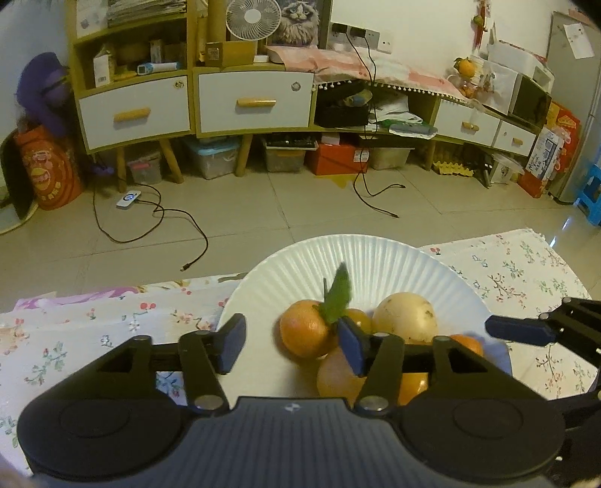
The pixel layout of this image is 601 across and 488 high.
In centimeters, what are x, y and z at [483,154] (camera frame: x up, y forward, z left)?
(55.4, 117.3, -103.1)

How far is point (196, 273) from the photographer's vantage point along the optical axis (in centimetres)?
65.8

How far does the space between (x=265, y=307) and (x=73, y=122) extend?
41.81 inches

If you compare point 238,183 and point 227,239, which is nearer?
point 227,239

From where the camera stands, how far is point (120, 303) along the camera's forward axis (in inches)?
8.10

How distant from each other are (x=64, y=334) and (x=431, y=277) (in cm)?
32.2

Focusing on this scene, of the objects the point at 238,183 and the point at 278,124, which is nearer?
the point at 278,124

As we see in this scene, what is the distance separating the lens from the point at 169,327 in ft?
0.603

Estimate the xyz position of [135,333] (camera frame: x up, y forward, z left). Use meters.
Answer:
(-0.059, 0.184, 0.119)

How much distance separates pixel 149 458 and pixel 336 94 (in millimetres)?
981

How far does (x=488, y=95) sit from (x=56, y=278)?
1988 mm

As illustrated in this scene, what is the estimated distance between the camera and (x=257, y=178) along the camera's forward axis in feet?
3.242

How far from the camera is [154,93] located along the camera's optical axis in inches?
25.84

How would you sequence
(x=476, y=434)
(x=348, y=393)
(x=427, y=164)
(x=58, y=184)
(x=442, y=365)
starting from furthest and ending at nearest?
1. (x=427, y=164)
2. (x=58, y=184)
3. (x=348, y=393)
4. (x=442, y=365)
5. (x=476, y=434)

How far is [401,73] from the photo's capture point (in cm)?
83.1

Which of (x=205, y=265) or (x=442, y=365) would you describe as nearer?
(x=442, y=365)

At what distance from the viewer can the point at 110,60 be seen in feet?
1.818

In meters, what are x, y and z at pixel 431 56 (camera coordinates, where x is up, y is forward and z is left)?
(0.982, 0.979, -0.683)

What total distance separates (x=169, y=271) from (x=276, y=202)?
1.352ft

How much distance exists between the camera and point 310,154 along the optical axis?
3.362 feet

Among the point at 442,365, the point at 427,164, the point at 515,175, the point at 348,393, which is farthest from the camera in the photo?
the point at 515,175

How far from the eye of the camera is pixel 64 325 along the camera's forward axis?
0.180 meters

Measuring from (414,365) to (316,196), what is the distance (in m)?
0.887
